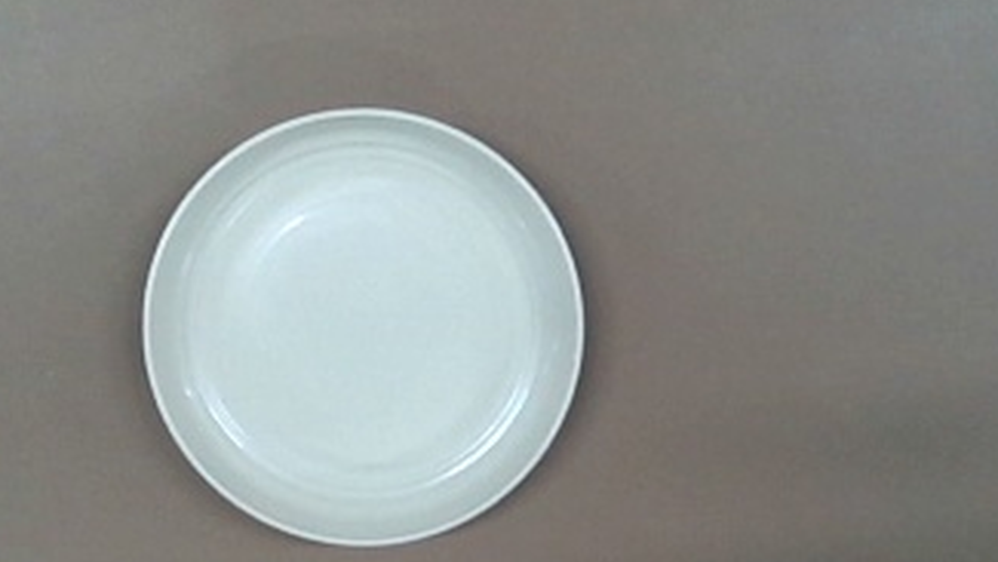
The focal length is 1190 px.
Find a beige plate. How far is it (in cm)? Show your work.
Location: (363, 327)
Opposite edges: (142, 327), (584, 327)
Apparent size = 584 - 142 = 442 px
Physical size ~ 20.1 cm
Depth = focal length * physical size / apparent size = 1190 * 20.1 / 442 = 54.1 cm
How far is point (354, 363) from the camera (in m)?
0.561
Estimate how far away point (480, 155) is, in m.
0.530
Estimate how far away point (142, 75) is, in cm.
54.5
